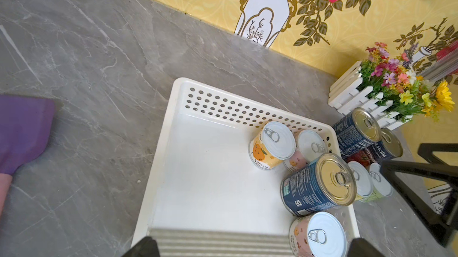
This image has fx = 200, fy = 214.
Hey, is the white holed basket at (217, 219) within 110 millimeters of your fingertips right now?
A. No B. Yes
A
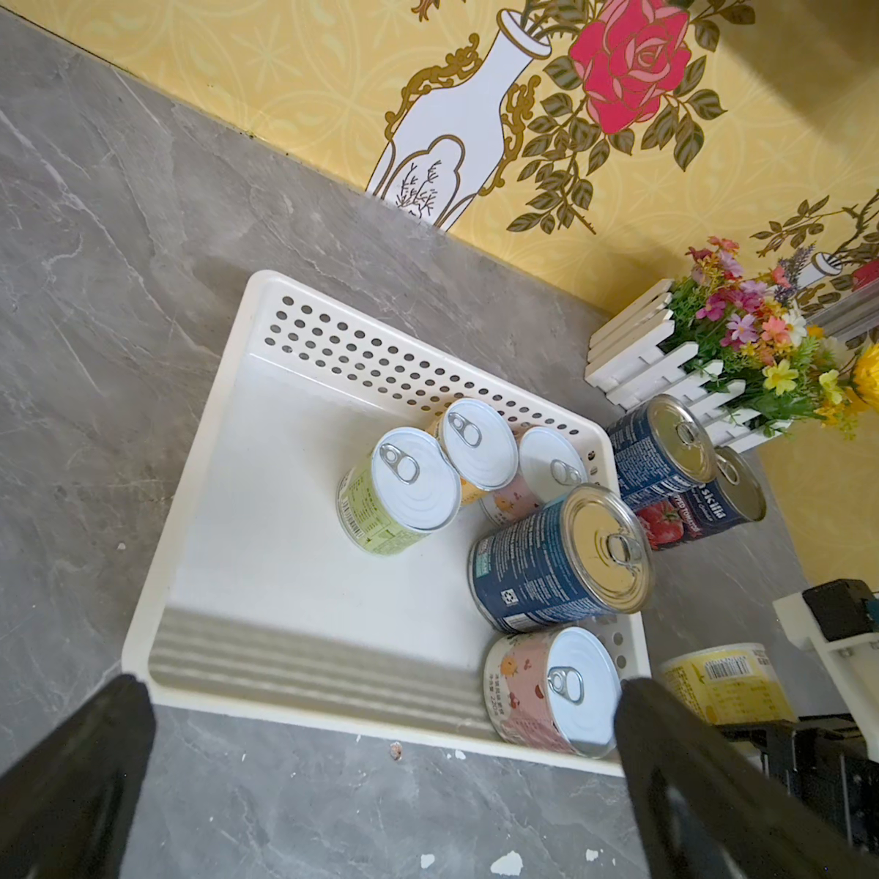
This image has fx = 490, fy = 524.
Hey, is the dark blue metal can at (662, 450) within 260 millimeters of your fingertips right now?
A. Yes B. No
B
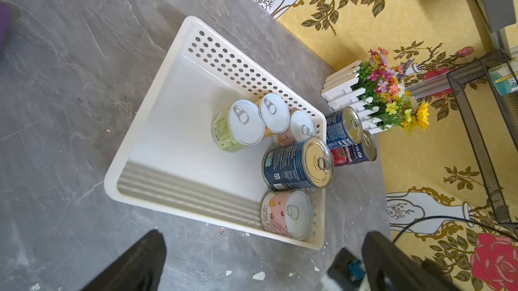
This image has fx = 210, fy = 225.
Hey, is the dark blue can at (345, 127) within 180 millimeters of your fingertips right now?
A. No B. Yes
A
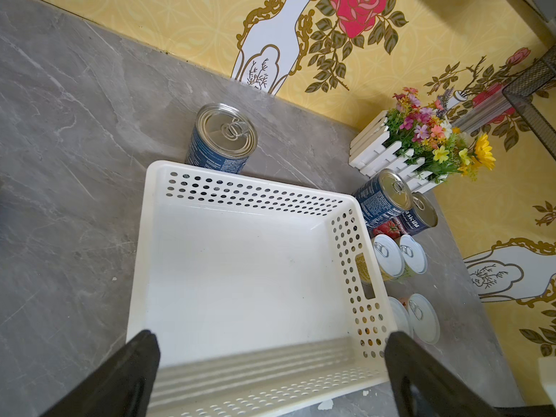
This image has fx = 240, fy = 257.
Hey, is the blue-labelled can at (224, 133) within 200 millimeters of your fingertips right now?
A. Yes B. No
B
